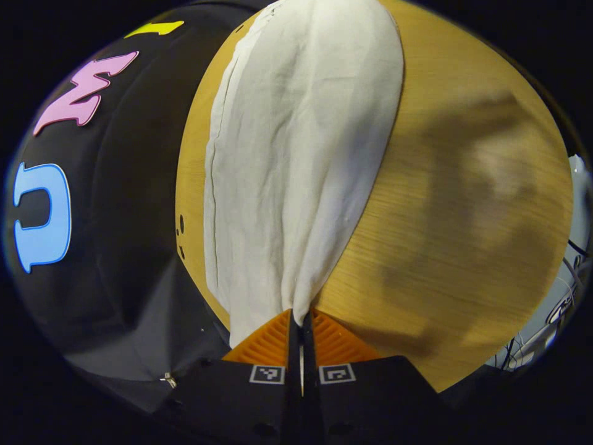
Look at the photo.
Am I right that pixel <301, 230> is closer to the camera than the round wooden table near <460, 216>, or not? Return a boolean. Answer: false
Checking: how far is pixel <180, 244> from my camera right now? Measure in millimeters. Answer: 510 mm, roughly.
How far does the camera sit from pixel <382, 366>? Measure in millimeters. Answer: Close to 58 mm.
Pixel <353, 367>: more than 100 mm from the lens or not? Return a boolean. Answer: false
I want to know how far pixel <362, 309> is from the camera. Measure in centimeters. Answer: The depth is 10.7 cm.
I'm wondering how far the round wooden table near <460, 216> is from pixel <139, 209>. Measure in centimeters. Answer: 63.0 cm
